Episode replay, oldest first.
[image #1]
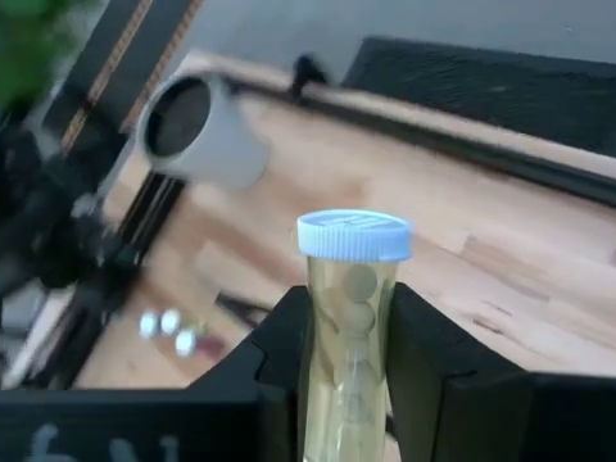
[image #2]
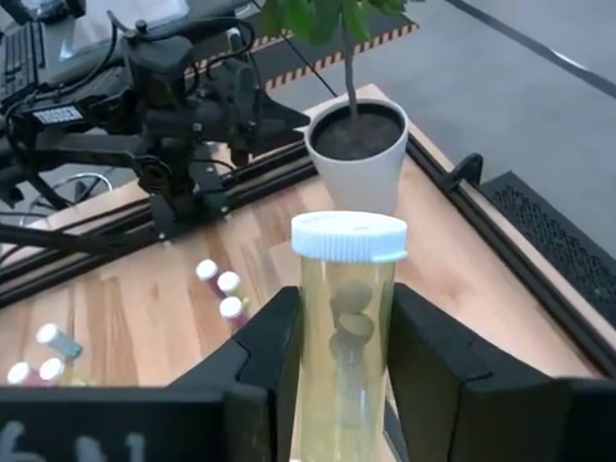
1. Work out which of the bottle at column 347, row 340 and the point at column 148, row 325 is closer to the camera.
bottle at column 347, row 340
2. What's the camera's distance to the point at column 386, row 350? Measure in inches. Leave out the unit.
3.8
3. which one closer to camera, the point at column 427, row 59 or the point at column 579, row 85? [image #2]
point at column 579, row 85
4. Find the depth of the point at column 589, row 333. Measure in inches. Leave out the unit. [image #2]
17.6
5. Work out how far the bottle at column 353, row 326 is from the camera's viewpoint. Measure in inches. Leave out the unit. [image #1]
3.6
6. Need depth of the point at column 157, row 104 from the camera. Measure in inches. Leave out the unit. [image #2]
19.1
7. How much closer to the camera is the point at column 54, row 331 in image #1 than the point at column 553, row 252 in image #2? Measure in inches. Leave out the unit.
4.5
